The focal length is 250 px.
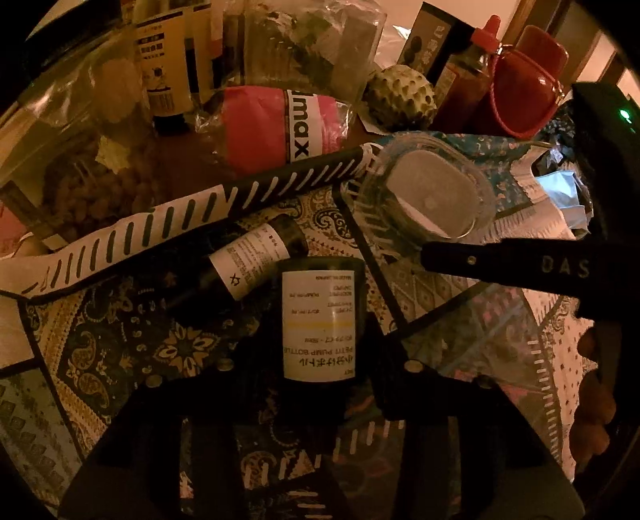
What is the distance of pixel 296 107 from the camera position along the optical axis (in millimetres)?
114

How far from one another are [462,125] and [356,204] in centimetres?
19.4

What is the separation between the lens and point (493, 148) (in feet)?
0.617

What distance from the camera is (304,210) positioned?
15.7 centimetres

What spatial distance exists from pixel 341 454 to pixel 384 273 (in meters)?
0.109

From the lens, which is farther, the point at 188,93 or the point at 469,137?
the point at 469,137

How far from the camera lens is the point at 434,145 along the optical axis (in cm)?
15.8

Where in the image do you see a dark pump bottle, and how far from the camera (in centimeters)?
(321, 316), 8.9 centimeters

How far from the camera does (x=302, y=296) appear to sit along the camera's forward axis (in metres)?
0.091

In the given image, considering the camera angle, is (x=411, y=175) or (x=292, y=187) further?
(x=411, y=175)

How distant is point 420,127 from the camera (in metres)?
0.195

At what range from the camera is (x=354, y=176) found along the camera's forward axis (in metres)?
0.153

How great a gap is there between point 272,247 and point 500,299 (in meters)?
0.170

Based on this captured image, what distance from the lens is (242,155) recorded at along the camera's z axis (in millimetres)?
115

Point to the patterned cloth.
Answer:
[99,351]

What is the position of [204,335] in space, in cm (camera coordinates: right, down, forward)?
(-6.1, 4.1, 11.4)

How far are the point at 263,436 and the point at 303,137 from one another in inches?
6.22

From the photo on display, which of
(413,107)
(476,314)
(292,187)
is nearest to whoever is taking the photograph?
(292,187)

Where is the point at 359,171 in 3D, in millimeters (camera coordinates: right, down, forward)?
(25, -55, 148)
